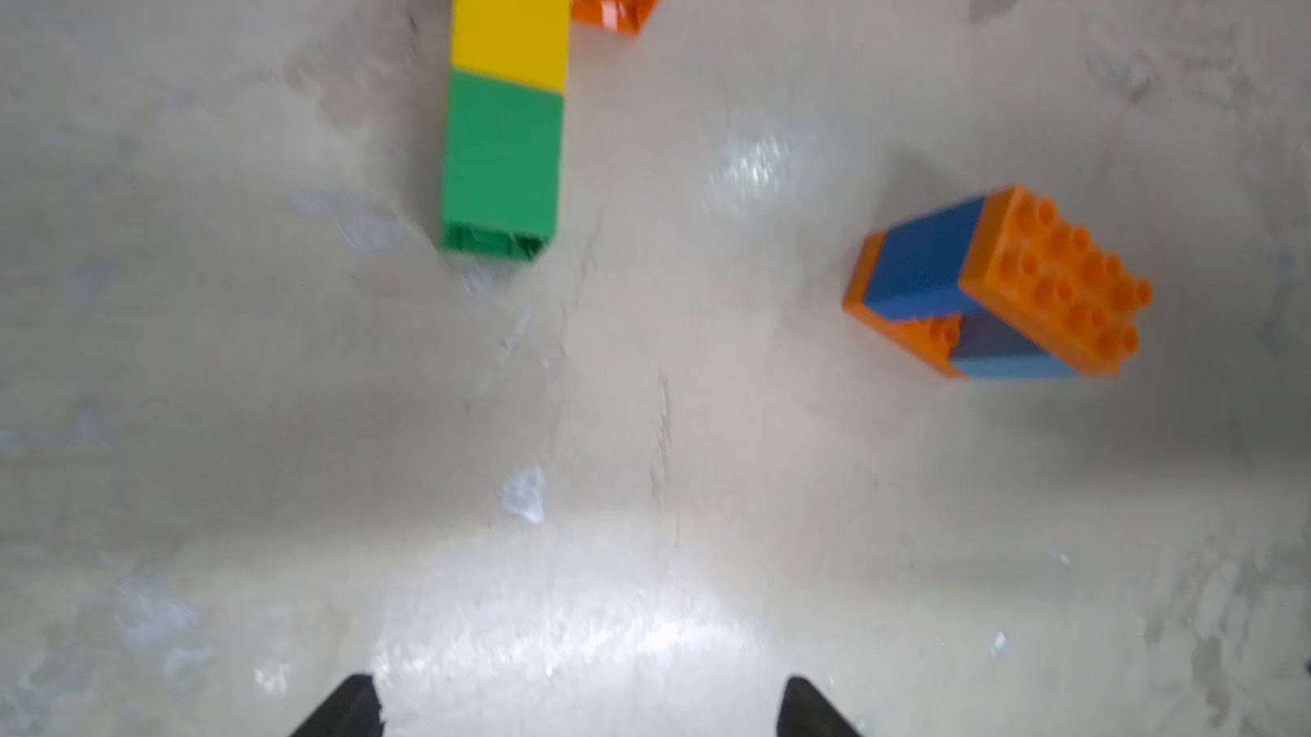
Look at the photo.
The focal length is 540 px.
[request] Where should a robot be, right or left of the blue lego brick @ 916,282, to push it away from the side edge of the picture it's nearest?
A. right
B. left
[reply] A.
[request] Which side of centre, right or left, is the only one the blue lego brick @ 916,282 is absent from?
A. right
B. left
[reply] B.
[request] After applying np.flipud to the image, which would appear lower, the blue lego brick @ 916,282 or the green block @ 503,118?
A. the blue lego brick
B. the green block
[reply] B.
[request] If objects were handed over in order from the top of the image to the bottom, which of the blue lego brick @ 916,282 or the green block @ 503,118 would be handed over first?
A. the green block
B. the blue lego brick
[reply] A.
